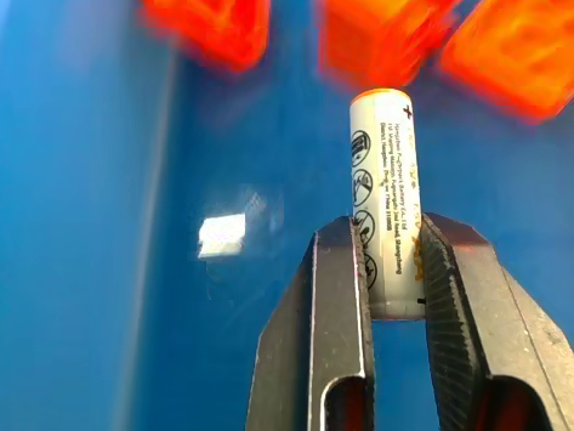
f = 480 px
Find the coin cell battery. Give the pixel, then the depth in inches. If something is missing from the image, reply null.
null
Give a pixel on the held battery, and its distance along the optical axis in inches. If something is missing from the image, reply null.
(384,196), 4.0 inches
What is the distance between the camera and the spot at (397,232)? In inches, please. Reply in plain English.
That's 3.8 inches.
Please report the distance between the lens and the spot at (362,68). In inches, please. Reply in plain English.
Roughly 5.2 inches from the viewpoint.
